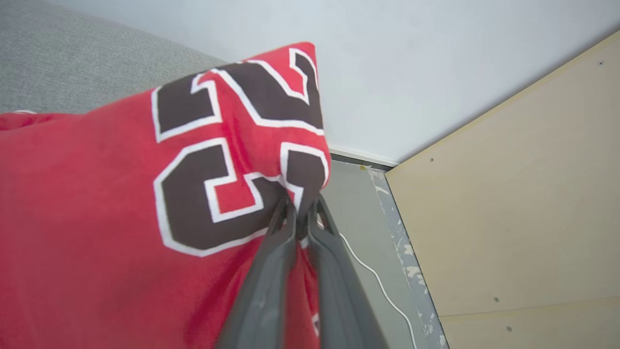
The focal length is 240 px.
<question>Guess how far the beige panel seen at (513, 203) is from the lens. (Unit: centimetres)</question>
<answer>70</answer>
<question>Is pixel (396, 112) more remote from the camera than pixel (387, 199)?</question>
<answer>no</answer>
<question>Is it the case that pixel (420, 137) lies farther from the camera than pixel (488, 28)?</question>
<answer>yes</answer>
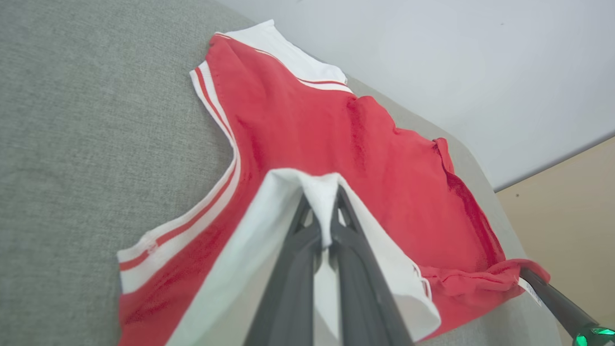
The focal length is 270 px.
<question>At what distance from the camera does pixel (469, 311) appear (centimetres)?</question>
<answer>27</answer>
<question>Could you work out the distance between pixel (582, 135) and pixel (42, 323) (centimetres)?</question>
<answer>146</answer>
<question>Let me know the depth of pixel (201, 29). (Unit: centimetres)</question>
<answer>25</answer>
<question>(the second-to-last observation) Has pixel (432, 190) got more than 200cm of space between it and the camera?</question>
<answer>no</answer>
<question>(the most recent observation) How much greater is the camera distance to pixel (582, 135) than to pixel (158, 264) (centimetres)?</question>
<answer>83</answer>
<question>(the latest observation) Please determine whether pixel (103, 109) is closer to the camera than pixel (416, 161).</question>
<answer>yes</answer>
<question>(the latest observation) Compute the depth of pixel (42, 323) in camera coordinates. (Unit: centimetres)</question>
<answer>10</answer>
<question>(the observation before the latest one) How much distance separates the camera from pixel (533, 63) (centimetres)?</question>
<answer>63</answer>
